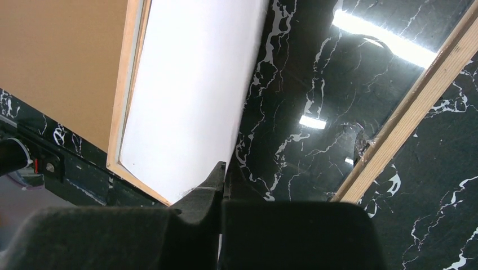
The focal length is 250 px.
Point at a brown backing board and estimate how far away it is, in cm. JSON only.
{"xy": [459, 49], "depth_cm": 20.5}
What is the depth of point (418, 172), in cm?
25.3
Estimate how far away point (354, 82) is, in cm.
24.6
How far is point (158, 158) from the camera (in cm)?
36.1
